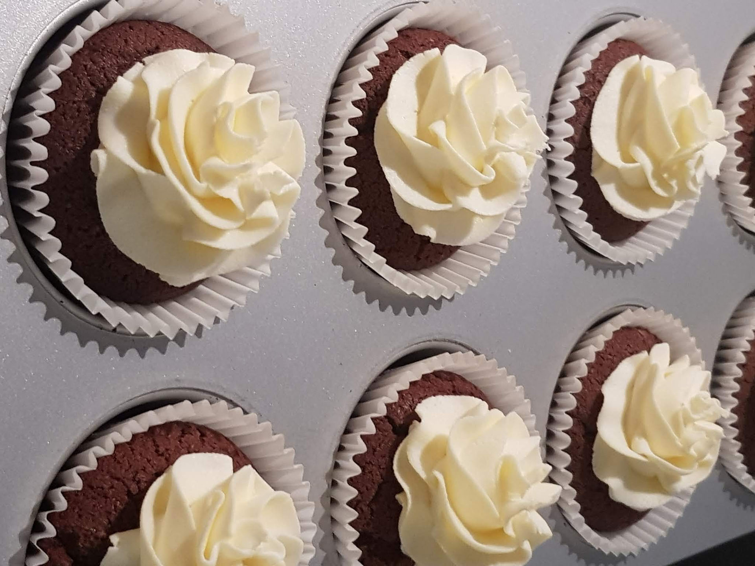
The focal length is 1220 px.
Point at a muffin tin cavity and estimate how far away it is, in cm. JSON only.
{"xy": [580, 152], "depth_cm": 33.6}
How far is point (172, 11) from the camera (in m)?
0.275
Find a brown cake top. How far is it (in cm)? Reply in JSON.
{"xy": [81, 147], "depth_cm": 26.1}
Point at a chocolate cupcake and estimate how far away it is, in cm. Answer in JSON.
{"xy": [627, 429], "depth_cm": 33.9}
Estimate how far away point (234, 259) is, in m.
0.270
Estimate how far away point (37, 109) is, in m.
0.258
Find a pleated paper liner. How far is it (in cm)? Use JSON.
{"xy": [563, 149], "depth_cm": 33.3}
